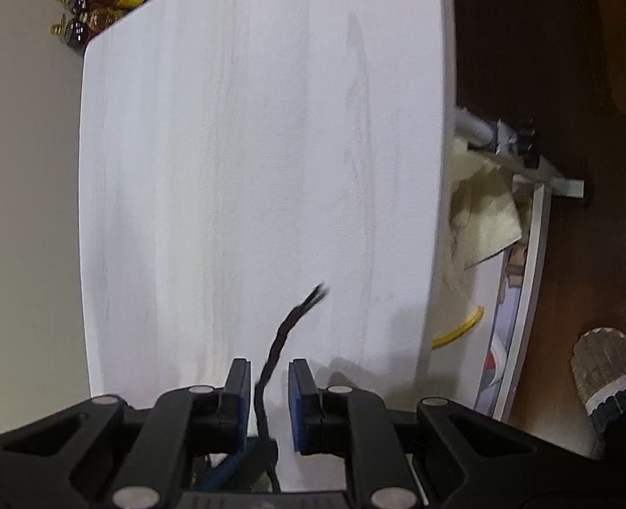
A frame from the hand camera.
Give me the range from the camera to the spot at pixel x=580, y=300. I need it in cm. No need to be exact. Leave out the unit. 75
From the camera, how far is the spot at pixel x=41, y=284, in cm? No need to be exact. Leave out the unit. 158
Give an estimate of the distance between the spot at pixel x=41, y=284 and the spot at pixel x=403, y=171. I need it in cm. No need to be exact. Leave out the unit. 183
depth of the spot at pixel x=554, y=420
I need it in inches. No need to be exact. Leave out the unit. 31
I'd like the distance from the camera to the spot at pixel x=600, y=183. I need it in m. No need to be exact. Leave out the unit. 0.70
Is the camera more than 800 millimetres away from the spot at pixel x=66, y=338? Yes
